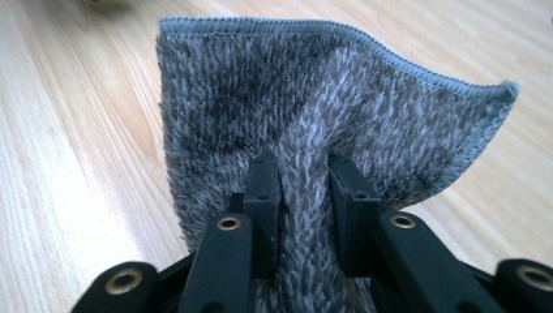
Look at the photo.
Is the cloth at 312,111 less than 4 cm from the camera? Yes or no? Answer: No
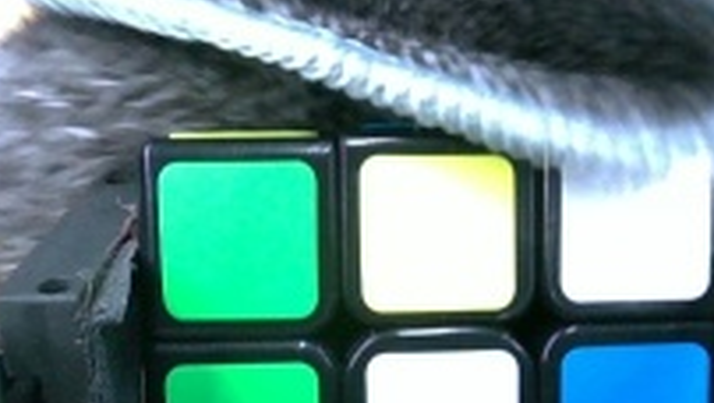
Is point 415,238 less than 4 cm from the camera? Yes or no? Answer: No
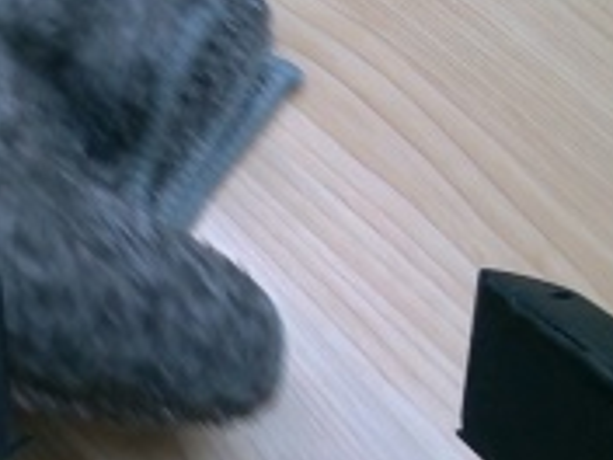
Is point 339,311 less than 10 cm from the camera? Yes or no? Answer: No
